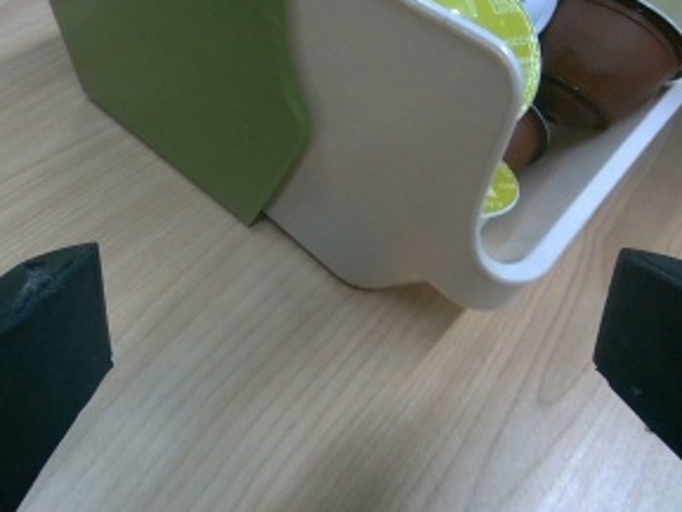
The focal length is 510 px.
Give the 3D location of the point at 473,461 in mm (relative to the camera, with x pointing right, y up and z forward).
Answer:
(40, -63, 160)

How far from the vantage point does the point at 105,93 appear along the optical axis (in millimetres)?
220

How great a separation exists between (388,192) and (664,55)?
0.11 m

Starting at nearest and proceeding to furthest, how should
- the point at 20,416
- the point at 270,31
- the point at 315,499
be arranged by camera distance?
the point at 20,416, the point at 270,31, the point at 315,499

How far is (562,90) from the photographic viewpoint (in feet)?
0.58

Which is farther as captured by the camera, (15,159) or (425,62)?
(15,159)

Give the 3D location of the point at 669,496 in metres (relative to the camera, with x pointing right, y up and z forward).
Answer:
(0.097, -0.072, 0.160)

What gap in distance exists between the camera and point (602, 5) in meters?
0.17

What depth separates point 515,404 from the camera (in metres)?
0.17

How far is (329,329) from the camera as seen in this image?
0.18m

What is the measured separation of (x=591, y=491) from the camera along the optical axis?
0.16 m

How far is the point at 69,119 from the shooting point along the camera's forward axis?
23.3cm

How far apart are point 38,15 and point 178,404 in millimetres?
251

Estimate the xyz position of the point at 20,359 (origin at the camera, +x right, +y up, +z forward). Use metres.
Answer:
(-0.041, -0.013, 0.062)

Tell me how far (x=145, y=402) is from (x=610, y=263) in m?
0.18

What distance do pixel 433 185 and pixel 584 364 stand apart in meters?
0.10

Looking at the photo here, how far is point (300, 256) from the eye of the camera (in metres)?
0.20

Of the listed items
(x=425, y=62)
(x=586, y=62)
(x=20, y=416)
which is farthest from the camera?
(x=586, y=62)

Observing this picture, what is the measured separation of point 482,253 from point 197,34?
10.3cm

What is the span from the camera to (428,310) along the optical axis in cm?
18.9

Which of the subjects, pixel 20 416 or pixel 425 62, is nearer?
pixel 20 416

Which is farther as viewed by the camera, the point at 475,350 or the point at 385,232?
the point at 475,350
